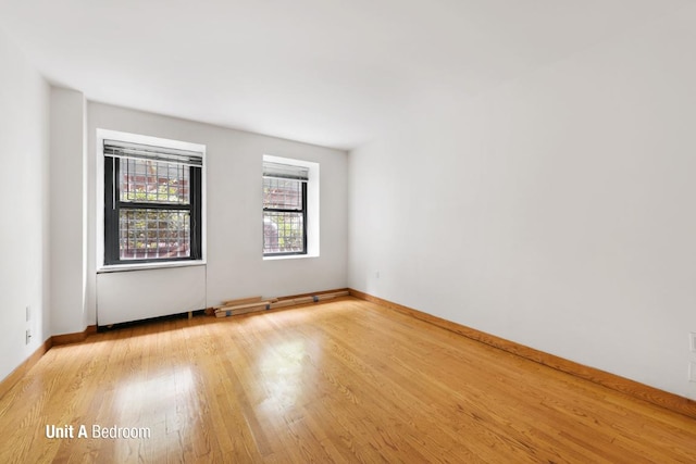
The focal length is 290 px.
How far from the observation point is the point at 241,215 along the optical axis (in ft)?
12.9

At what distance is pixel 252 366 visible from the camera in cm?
233

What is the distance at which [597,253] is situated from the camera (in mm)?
2156

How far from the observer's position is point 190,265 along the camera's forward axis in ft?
11.8

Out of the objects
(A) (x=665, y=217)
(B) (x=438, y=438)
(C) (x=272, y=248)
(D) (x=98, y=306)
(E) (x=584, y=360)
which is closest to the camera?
(B) (x=438, y=438)

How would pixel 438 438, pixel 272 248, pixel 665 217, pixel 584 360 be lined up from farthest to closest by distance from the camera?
pixel 272 248, pixel 584 360, pixel 665 217, pixel 438 438

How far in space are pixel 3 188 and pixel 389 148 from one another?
368 cm

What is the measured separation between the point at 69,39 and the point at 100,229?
193 cm

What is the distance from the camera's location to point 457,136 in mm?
3164

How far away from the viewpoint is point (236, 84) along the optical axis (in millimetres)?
2668

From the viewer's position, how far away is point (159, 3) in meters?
1.73

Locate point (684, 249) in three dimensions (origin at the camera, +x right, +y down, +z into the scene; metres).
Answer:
(2.09, 0.11, 1.80)

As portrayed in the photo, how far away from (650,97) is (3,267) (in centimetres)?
446

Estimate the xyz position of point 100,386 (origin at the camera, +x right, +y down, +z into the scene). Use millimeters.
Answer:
(-1727, 1078, 2029)

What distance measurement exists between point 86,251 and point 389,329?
10.7 feet

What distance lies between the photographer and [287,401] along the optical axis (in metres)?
1.86

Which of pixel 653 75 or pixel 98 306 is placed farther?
pixel 98 306

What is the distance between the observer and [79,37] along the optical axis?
2.02 metres

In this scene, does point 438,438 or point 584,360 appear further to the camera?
point 584,360

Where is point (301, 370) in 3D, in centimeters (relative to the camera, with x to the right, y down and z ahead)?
(-36, 108, 228)

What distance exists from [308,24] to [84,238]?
293cm

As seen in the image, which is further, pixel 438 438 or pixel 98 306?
pixel 98 306

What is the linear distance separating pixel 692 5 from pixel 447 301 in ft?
9.15
